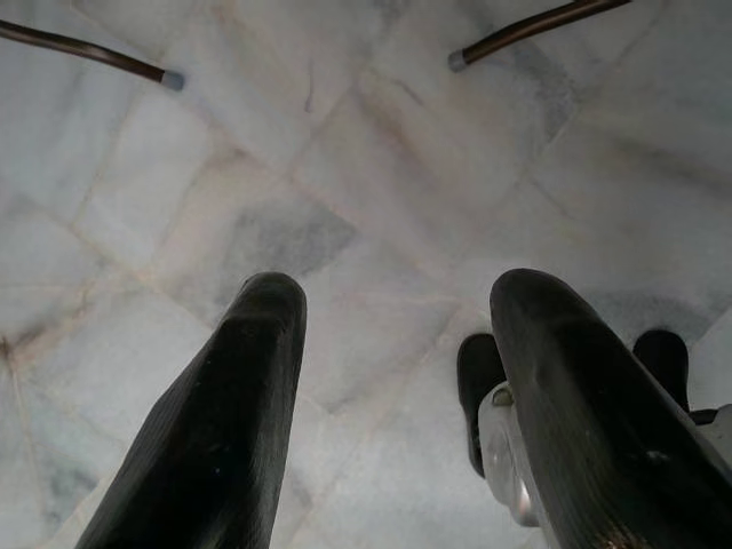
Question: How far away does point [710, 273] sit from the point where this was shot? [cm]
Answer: Roughly 61.4cm from the viewpoint.

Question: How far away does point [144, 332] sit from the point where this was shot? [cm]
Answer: Roughly 70.9cm from the viewpoint.

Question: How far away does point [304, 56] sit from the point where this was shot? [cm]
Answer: Roughly 68.9cm from the viewpoint.

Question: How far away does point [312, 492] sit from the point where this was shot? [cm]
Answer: Roughly 66.5cm from the viewpoint.

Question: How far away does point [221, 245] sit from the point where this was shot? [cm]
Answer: Roughly 69.6cm from the viewpoint.

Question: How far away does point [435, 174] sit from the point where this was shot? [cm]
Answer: Roughly 66.1cm from the viewpoint.

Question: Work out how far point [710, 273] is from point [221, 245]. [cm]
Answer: The distance is about 68.5cm.

